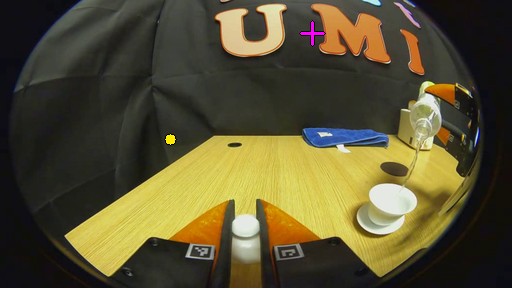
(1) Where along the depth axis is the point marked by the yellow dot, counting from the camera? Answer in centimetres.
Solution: about 72.8 centimeters
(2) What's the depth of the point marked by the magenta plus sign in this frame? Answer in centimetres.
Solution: about 49.3 centimeters
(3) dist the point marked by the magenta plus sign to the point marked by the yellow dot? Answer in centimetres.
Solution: about 88.9 centimeters
